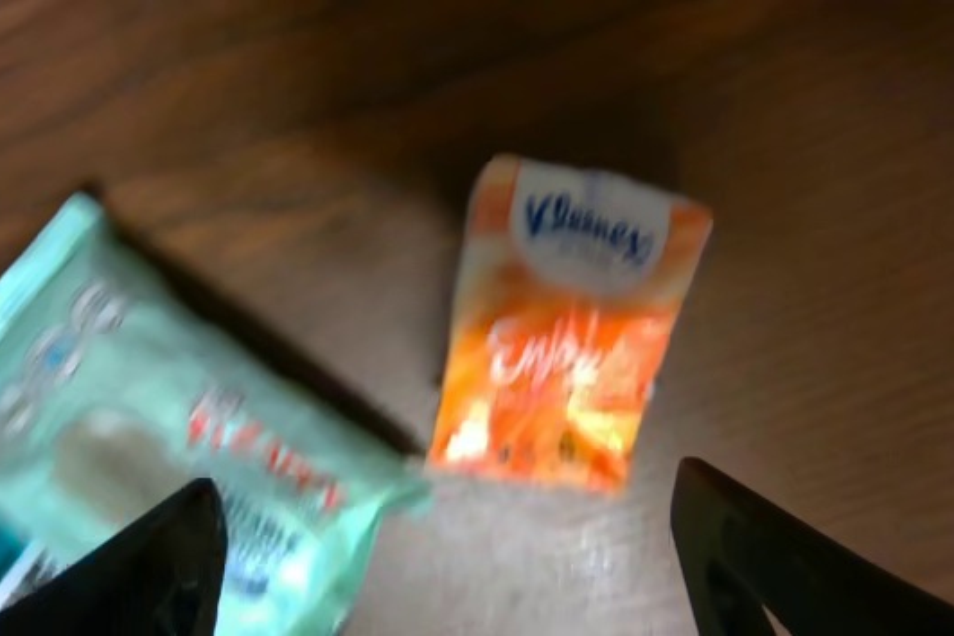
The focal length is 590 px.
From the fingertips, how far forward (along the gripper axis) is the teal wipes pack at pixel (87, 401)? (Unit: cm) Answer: About 4 cm, forward only.
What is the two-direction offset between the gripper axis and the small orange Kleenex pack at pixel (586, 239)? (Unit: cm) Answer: Shift 3 cm right and 3 cm up.
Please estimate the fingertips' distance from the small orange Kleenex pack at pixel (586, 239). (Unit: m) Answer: approx 0.07 m
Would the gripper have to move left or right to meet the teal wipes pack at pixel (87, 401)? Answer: Pretty sure it's left.
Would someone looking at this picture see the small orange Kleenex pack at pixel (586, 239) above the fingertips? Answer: Yes.
